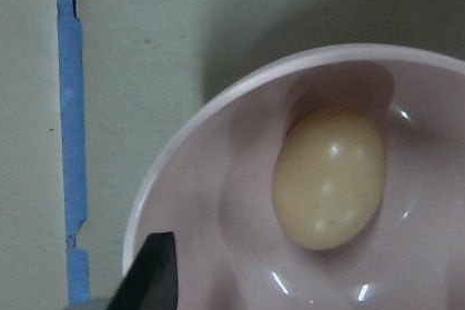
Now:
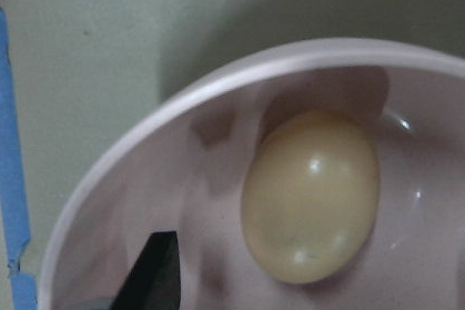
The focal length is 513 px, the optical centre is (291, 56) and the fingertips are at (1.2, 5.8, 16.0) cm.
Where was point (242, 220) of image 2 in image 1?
[271, 198]
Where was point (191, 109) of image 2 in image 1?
[235, 103]
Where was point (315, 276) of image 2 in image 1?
[332, 244]
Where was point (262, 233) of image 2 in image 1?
[289, 207]
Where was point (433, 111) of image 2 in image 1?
[431, 108]
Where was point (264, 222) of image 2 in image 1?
[291, 198]
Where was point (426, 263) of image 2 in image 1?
[426, 238]
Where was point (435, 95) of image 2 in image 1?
[433, 92]
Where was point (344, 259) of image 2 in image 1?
[357, 230]
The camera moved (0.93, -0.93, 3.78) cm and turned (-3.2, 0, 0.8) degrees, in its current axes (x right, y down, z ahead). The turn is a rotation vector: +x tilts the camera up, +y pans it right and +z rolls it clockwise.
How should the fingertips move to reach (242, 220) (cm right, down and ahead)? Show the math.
Match in image 1: (271, 198)
Lens distortion: small
Corrected for the turn = (271, 198) rotated by (3.2, 0, -0.8) degrees = (273, 168)
Disparity in y = 168 − 220 = -52 px
Pixels from centre = 168 − 56 = 112 px
Depth = (focal length × move down − pixels from centre × move ahead) ÷ disparity = (513 × (-0.93) − 112 × 3.78) ÷ (-52) = (-477.09 − 423.36) ÷ (-52) = -900.45 ÷ (-52) = 17.3 cm
Right of the camera = (x − centre x) × depth ÷ focal length = (242 − 291) × 17.3 ÷ 513 = -1.7 cm
Down from the camera = (y − centre y) × depth ÷ focal length = (220 − 56) × 17.3 ÷ 513 = 5.5 cm
Offset = (right, down, depth) − fingertips = (-1.7, 5.5, 17.3) − (1.2, 5.8, 16.0) = (-2.9, -0.3, 1.3) cm
Between the fingers? maybe
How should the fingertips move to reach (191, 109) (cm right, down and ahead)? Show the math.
Match in image 1: (235, 103)
Lens distortion: small
Corrected for the turn = (235, 103) rotated by (3.2, 0, -0.8) degrees = (236, 75)
Disparity in x = 236 − 191 = 45 px
Pixels from centre = 236 − 291 = -55 px
Depth = (focal length × move right − pixels from centre × move ahead) ÷ disparity = (513 × 0.93 − (-55) × 3.78) ÷ 45 = (477.09 − (-207.9)) ÷ 45 = 684.99 ÷ 45 = 15.2 cm
Right of the camera = (x − centre x) × depth ÷ focal length = (191 − 291) × 15.2 ÷ 513 = -3.0 cm
Down from the camera = (y − centre y) × depth ÷ focal length = (109 − 56) × 15.2 ÷ 513 = 1.6 cm
Offset = (right, down, depth) − fingertips = (-3.0, 1.6, 15.2) − (1.2, 5.8, 16.0) = (-4.2, -4.2, -0.8) cm
Between the fingers? no
